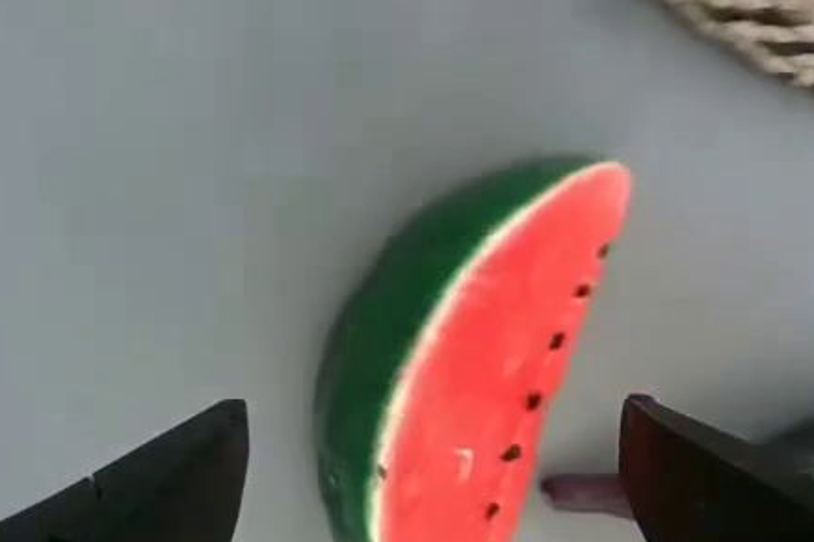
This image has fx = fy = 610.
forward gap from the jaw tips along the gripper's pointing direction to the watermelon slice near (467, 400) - 3.6 cm
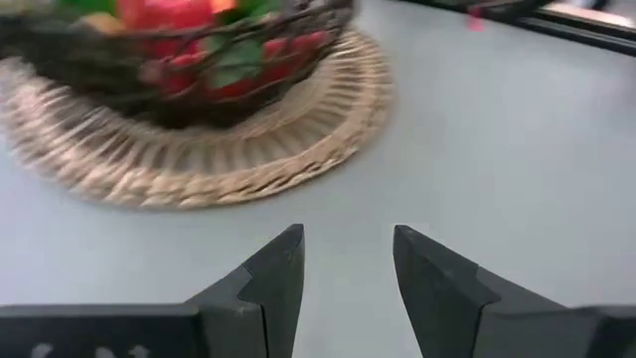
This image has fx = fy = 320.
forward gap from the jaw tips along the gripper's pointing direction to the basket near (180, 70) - 11.1 cm
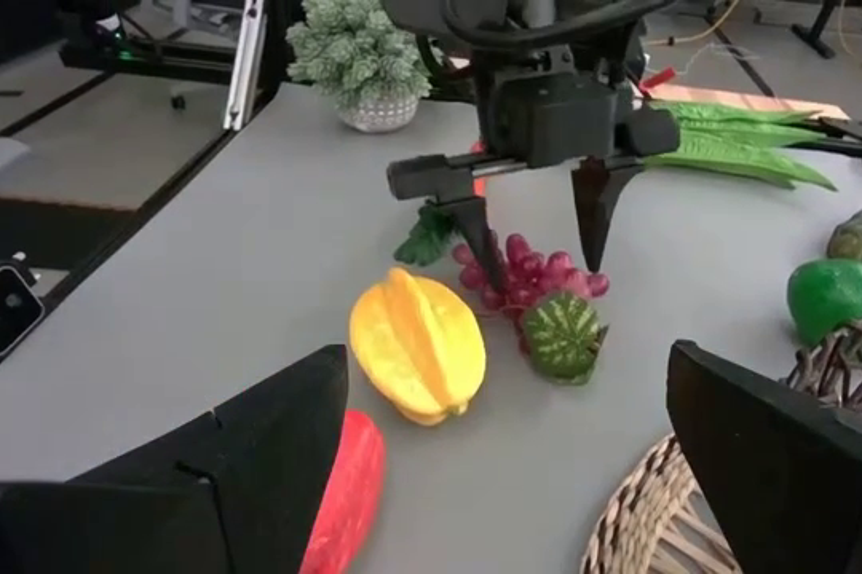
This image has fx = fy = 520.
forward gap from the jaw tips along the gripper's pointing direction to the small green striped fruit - 18.7 cm
